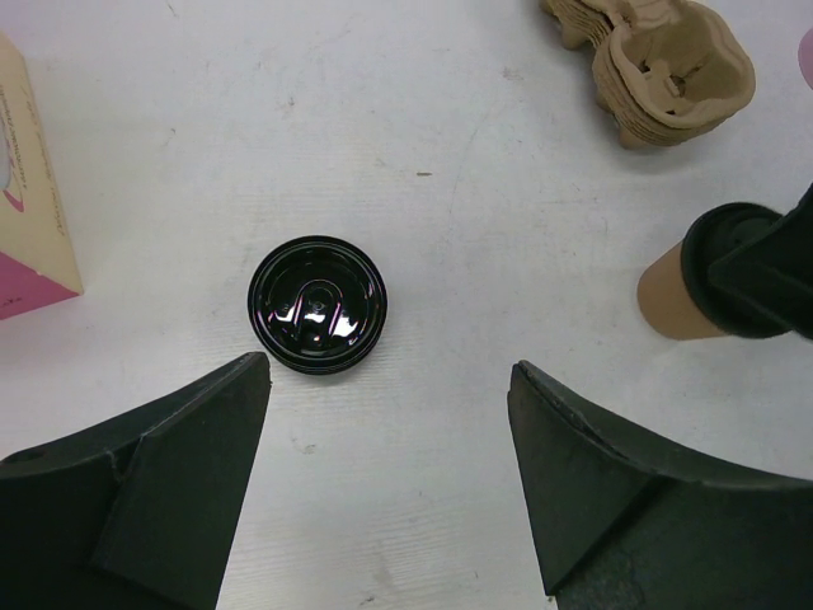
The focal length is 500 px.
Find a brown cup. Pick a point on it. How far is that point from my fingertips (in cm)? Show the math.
Where the fingertips would meet: at (387, 368), depth ≈ 14.9 cm
Brown cup: at (667, 305), depth ≈ 35.3 cm
Forward = object depth - fingertip depth = 35.3 - 14.9 = 20.4 cm
Right of the fingertips ≈ 19.3 cm
Down from the fingertips ≈ -2.1 cm
Straight-line distance = sqrt(forward^2 + right^2 + down^2) = sqrt(20.4^2 + 19.3^2 + (-2.1)^2) = 28.2 cm
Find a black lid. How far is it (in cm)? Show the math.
Position in the image: (318, 292)
Edges: (269, 255), (367, 353)
Apparent size = sqrt((367 - 269)^2 + (353 - 255)^2) = 139 px
Physical size ≈ 9.0 cm
Depth = focal length * physical size / apparent size = 500 * 9.0 / 139 = 32.4 cm
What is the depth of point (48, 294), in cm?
33.3
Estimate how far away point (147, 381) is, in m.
0.346
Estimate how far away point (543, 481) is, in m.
0.111
